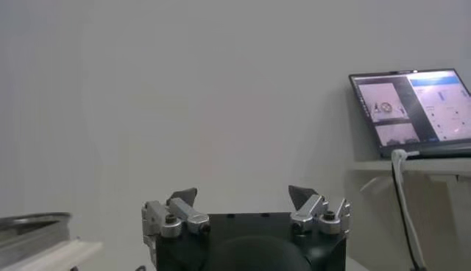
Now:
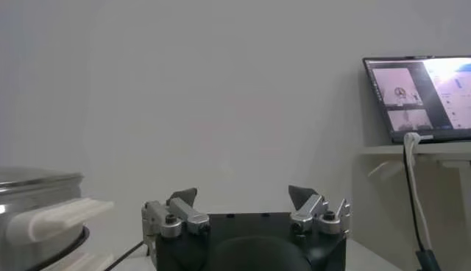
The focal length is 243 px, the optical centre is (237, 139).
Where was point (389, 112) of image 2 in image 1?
[377, 127]
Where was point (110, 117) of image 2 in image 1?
[99, 142]
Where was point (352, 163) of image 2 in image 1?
[343, 178]
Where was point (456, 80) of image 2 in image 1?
[439, 93]
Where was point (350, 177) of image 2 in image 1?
[342, 192]
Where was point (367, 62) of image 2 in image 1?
[353, 78]
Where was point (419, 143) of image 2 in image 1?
[406, 159]
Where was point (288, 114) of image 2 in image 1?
[278, 132]
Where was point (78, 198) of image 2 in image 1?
[64, 239]
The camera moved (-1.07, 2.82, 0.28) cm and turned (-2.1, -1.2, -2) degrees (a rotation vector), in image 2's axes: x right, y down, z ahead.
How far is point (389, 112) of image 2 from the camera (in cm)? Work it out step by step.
Match in image 1: (377, 127)
Lens distortion: small
Corrected for the turn = (377, 127) rotated by (2.1, 1.2, 2) degrees = (385, 123)
Shift in y = 123 - 112 = 11 px
Pixels from centre = 123 - 139 = -16 px
Depth = (focal length × move down - pixels from centre × move ahead) / shift = (243 × 2.82 - (-16) × 0.28) / 11 = (685.26 - (-4.48)) / 11 = 689.74 / 11 = 62.7 cm
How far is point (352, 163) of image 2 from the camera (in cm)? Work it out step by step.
Match in image 1: (343, 178)
Lens distortion: small
Corrected for the turn = (343, 178) rotated by (2.1, 1.2, 2) degrees = (347, 173)
Shift in y = 173 - 163 = 10 px
Pixels from centre = 173 - 139 = 34 px
Depth = (focal length × move down - pixels from centre × move ahead) / shift = (243 × 2.82 - 34 × 0.28) / 10 = (685.26 - 9.52) / 10 = 675.74 / 10 = 67.6 cm
